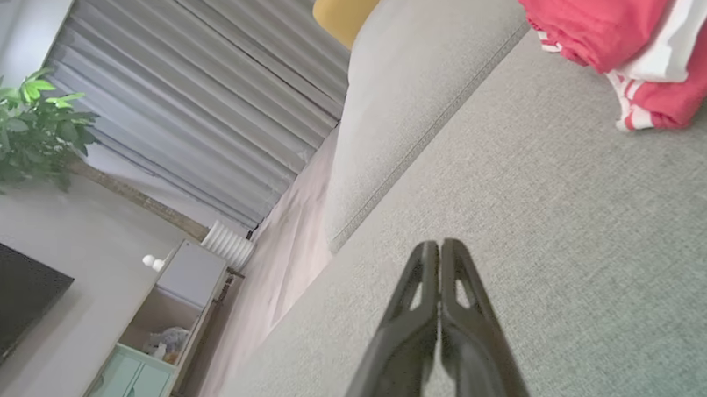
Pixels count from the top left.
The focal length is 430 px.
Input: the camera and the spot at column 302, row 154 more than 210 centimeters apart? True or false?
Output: True
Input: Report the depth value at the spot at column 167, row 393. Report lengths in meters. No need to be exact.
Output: That's 2.30 meters.
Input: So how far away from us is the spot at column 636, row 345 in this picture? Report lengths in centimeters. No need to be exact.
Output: Close to 13 centimeters.
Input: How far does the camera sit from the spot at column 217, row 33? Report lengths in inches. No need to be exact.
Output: It's 144 inches away.
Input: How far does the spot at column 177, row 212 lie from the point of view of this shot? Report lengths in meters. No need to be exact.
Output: It's roughly 3.66 meters from the lens.
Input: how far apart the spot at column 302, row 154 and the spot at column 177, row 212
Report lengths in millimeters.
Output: They're about 1104 millimeters apart.
